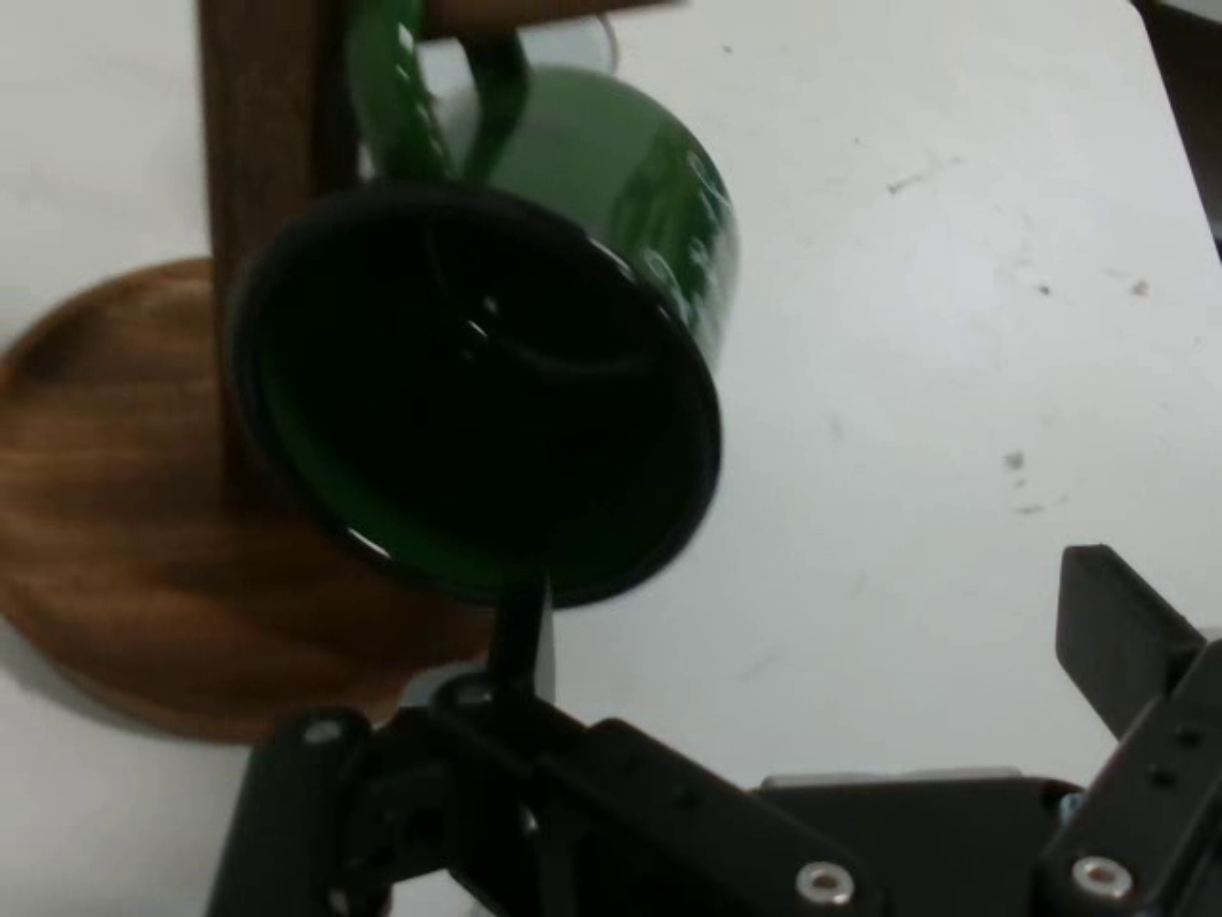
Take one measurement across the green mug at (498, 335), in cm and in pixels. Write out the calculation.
Actual size ≈ 10.9 cm
Edge pixels: (399, 572), (607, 78)
Size in the image = √((607 - 399)² + (572 - 78)²) = 536 px
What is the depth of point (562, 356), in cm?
28.5
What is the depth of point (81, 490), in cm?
28.2
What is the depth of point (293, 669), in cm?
26.6
